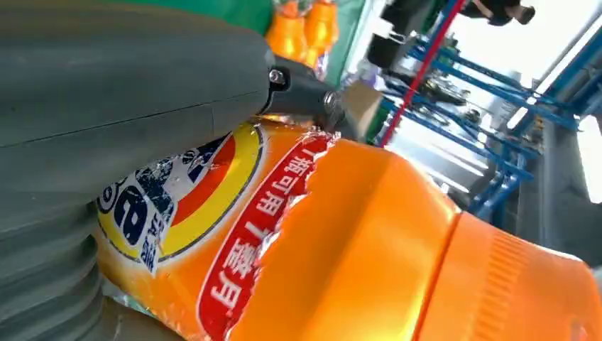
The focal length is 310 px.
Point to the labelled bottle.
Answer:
[356, 242]

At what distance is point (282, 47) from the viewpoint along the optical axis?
48.9cm
